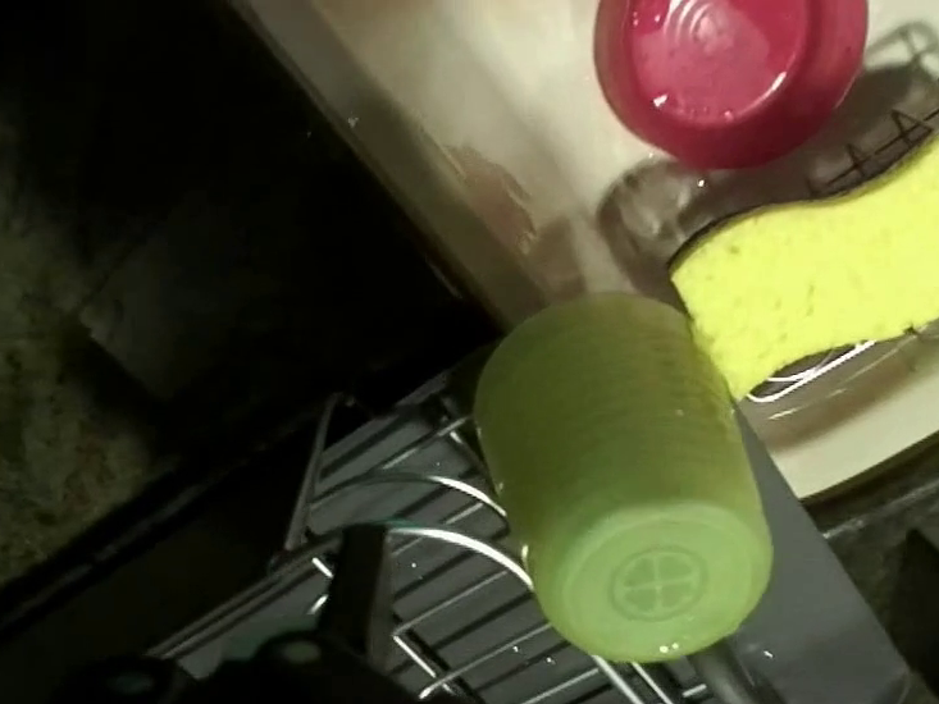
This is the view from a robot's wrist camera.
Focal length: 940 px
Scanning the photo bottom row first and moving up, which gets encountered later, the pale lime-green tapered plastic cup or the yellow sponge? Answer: the yellow sponge
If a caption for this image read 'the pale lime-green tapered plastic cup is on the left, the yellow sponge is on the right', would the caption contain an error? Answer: no
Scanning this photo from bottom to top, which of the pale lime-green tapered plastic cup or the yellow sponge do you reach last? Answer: the yellow sponge
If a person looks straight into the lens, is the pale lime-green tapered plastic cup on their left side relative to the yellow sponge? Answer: no
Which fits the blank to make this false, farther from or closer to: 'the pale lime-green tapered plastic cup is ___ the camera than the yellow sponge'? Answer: farther from
